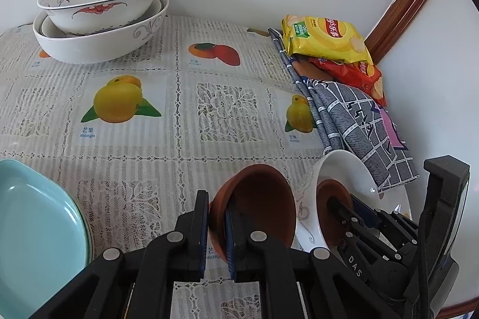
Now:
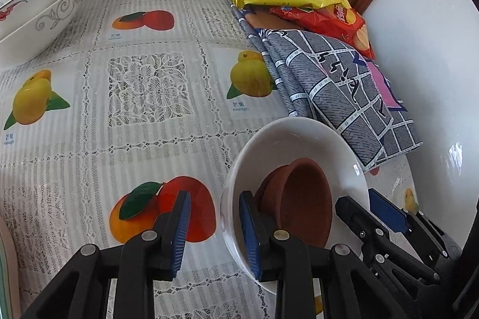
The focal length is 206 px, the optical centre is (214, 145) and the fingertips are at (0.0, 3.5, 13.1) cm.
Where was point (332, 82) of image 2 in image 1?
[358, 126]
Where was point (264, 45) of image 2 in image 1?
[310, 92]
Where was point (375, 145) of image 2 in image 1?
[385, 173]
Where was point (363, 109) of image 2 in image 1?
[376, 147]
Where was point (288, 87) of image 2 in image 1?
[327, 128]
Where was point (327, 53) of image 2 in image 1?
[353, 103]
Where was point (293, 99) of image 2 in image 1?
[330, 137]
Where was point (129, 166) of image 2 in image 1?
[220, 174]
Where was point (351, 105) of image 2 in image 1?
[371, 144]
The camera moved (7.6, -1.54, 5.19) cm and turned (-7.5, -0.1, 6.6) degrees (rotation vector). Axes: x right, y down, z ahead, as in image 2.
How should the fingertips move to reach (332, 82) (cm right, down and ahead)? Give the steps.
In image 1: (358, 126)
Lens distortion: too large to triangulate
Estimated depth ≈ 16.8 cm
Right of the camera ≈ 11.4 cm
Down from the camera ≈ -6.1 cm
From the fingertips = (right, down, depth) - fingertips = (11.4, -6.1, 16.8) - (0.0, 3.5, 13.1) = (11.4, -9.6, 3.7) cm
Between the fingers? no
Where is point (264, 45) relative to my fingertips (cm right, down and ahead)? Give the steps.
In image 1: (310, 92)
Lens distortion: too large to triangulate
Estimated depth ≈ 21.8 cm
Right of the camera ≈ 6.0 cm
Down from the camera ≈ -11.9 cm
From the fingertips = (right, down, depth) - fingertips = (6.0, -11.9, 21.8) - (0.0, 3.5, 13.1) = (6.0, -15.4, 8.7) cm
Between the fingers? no
